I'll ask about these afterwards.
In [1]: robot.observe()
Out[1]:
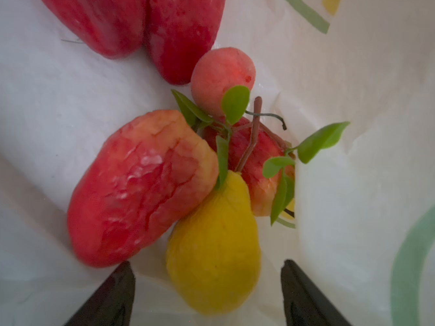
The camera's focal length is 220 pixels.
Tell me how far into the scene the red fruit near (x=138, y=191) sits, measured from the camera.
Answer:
8.8 centimetres
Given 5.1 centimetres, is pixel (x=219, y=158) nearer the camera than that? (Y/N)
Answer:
N
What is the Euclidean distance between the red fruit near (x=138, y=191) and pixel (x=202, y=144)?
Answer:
3.4 centimetres
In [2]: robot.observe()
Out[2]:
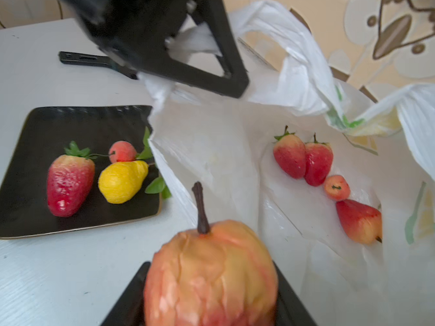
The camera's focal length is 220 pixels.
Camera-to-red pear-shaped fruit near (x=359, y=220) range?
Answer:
34.0 centimetres
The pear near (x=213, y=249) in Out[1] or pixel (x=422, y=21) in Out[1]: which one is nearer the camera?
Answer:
The pear near (x=213, y=249) in Out[1]
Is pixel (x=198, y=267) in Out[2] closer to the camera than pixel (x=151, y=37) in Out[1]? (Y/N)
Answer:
Y
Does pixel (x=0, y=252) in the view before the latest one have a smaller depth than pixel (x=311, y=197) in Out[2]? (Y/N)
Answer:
Y
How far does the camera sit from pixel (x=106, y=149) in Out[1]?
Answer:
8.9 centimetres
